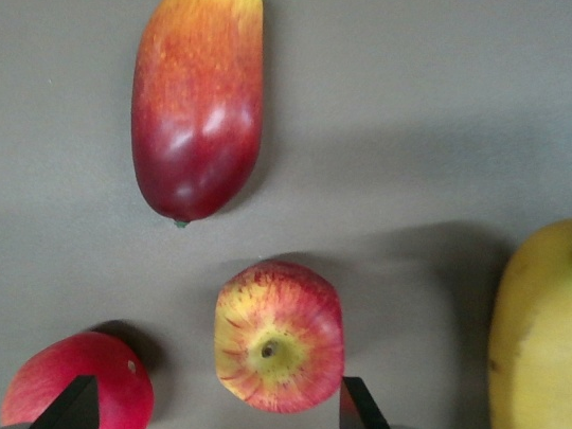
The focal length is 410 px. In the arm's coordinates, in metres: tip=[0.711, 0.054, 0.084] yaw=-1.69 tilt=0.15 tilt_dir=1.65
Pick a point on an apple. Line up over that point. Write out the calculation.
Apple: pixel (278, 342)
Going straight down, the gripper lands at: (230, 372)
Error right in the image ~ 0.022 m
Error up in the image ~ 0.014 m
Image right, in the arm's axes = (cos(yaw), sin(yaw)) = (cos(-1.69), sin(-1.69)) = (-0.119, -0.993)
Image up, in the arm's axes = (-sin(yaw), cos(yaw)) = (0.993, -0.119)
Move = error right * image right + error up * image up = 0.022 * (-0.119, -0.993) + 0.014 * (0.993, -0.119) = (0.011, -0.024) m
Target = tip + move = (0.711, 0.054) + (0.011, -0.024) = (0.722, 0.030) m
Distance to move = sqrt(0.011**2 + (-0.024)**2) = 0.026 m
Already lined up (within 0.02 m)? 0.026 >= 0.02, so no
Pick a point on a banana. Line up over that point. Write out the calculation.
Banana: pixel (534, 335)
Going straight down, the gripper lands at: (230, 372)
Error right in the image ~ 0.139 m
Error up in the image ~ 0.014 m
Image right, in the arm's axes = (cos(yaw), sin(yaw)) = (cos(-1.69), sin(-1.69)) = (-0.119, -0.993)
Image up, in the arm's axes = (-sin(yaw), cos(yaw)) = (0.993, -0.119)
Move = error right * image right + error up * image up = 0.139 * (-0.119, -0.993) + 0.014 * (0.993, -0.119) = (-0.003, -0.140) m
Target = tip + move = (0.711, 0.054) + (-0.003, -0.140) = (0.708, -0.086) m
Distance to move = sqrt((-0.003)**2 + (-0.140)**2) = 0.140 m
Already lined up (within 0.02 m)? 0.140 >= 0.02, so no
